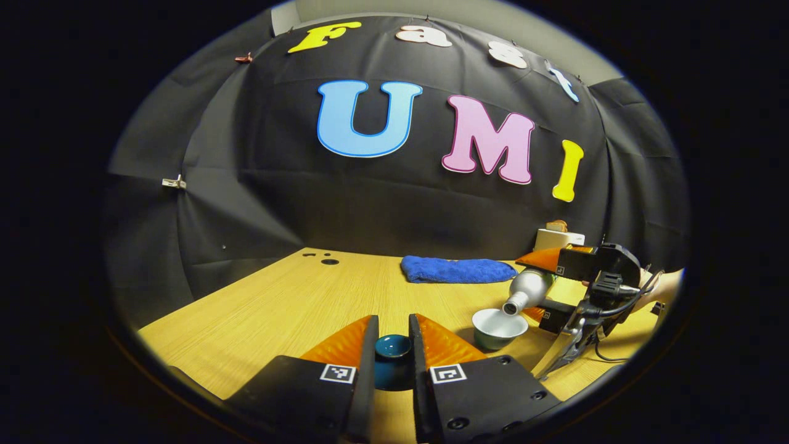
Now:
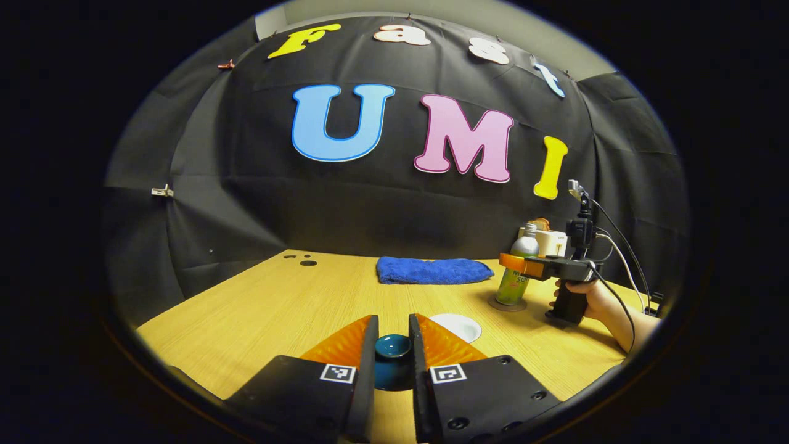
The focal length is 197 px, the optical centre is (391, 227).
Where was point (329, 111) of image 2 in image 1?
[356, 107]
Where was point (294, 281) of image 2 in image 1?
[315, 280]
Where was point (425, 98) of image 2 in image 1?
[452, 99]
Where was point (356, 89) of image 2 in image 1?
[384, 86]
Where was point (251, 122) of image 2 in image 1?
[273, 115]
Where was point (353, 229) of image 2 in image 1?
[377, 227]
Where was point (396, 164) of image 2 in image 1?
[423, 162]
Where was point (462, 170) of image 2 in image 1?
[487, 170]
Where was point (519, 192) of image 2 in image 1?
[539, 194]
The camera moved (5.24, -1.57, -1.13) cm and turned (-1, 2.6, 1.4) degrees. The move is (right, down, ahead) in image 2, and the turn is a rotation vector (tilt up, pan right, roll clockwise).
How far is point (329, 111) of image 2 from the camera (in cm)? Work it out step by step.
Same point in image 1: (356, 107)
Lens distortion: too large to triangulate
Depth ≈ 50.1 cm
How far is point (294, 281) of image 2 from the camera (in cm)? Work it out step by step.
Same point in image 1: (315, 280)
Lens distortion: too large to triangulate
Depth ≈ 42.2 cm
